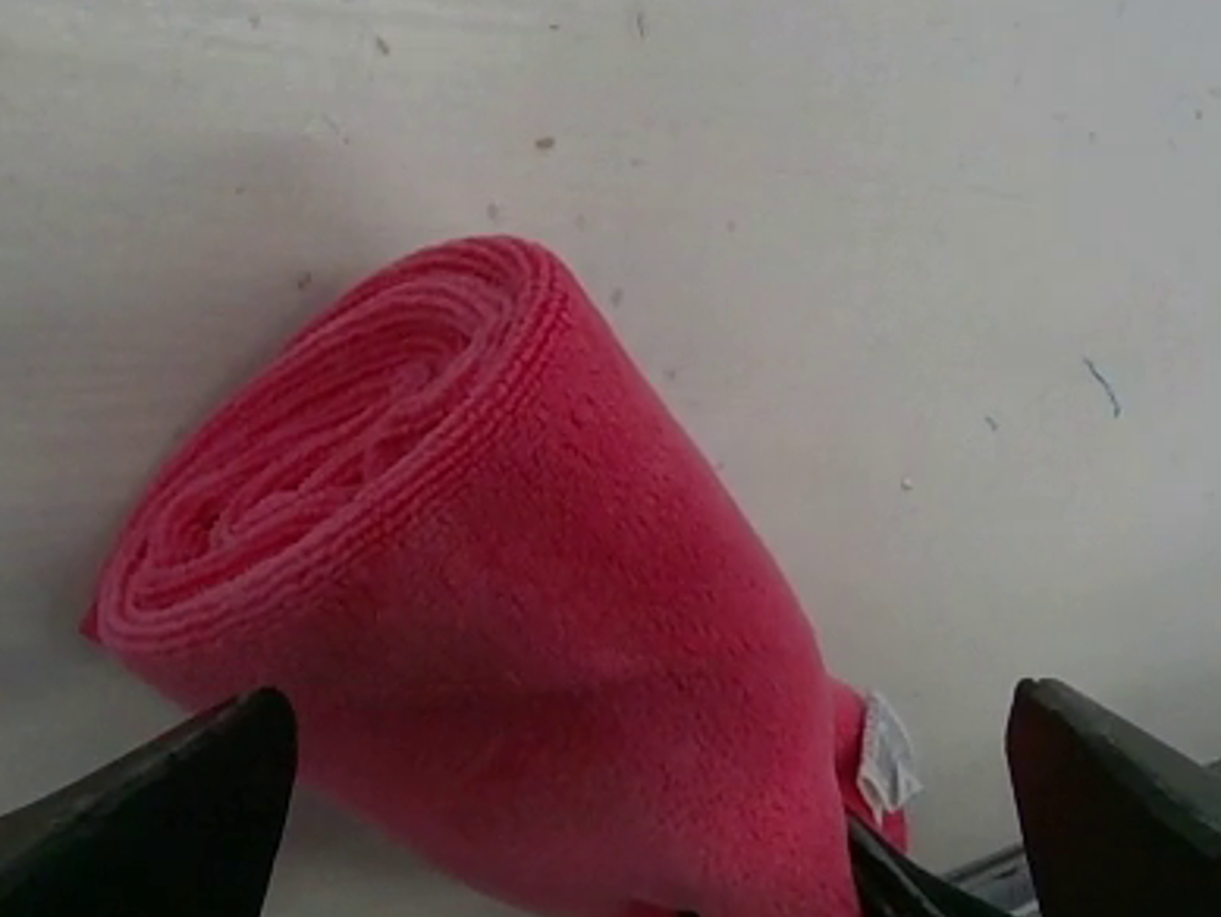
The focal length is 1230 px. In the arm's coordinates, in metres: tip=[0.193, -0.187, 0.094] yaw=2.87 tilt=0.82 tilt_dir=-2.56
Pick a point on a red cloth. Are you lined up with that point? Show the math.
Red cloth: pixel (453, 532)
Where the gripper would land, going straight down: (583, 652)
Offset right in the picture ≈ -0.017 m
Offset up in the picture ≈ 0.019 m
Picture right, in the arm's axes = (cos(yaw), sin(yaw)) = (cos(2.87), sin(2.87)) = (-0.963, 0.268)
Picture up, in the arm's axes = (-sin(yaw), cos(yaw)) = (-0.268, -0.963)
Move = offset right × picture right + offset up × picture up = -0.017 × (-0.963, 0.268) + 0.019 × (-0.268, -0.963) = (0.011, -0.023) m
New position = tip + move = (0.193, -0.187) + (0.011, -0.023) = (0.204, -0.210) m
Length of the move = √(0.011² + (-0.023)²) = 0.025 m
Lined up (within 0.02 m)? 0.025 ≥ 0.02, so no
